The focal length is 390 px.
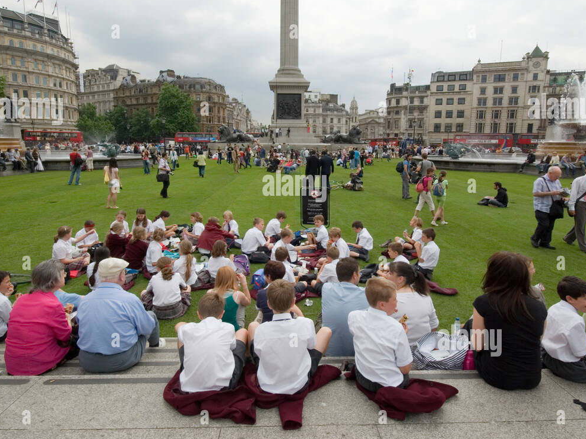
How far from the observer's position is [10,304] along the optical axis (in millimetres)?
5874

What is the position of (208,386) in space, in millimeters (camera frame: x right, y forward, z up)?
(-835, 3900, -1655)

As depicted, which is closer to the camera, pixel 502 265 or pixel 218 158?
pixel 502 265

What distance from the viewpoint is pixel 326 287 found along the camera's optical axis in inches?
214

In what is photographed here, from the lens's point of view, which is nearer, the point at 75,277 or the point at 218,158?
the point at 75,277

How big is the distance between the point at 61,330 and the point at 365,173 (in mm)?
28265

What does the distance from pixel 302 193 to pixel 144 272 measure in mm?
5973

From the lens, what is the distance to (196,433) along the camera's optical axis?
11.3 ft

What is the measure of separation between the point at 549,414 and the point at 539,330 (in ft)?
2.55

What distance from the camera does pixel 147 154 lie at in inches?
1159

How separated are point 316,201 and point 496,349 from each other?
8.89 metres

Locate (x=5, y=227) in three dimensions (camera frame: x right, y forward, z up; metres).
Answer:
(-9.39, 12.78, -0.26)

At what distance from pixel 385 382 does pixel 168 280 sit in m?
4.41

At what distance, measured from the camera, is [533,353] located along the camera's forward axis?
4.05 m

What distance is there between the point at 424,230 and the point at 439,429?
5695 mm

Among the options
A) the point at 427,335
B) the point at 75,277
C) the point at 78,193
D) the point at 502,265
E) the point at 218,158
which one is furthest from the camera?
the point at 218,158

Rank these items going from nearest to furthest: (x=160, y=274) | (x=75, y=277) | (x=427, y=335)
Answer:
(x=427, y=335) < (x=160, y=274) < (x=75, y=277)

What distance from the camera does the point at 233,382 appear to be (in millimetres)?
4006

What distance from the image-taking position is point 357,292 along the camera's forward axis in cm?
528

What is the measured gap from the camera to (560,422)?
3.58 meters

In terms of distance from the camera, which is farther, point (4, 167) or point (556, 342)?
point (4, 167)

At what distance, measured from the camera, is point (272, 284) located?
437 cm

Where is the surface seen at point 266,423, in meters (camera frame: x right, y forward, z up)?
(-0.25, 3.62, -1.87)
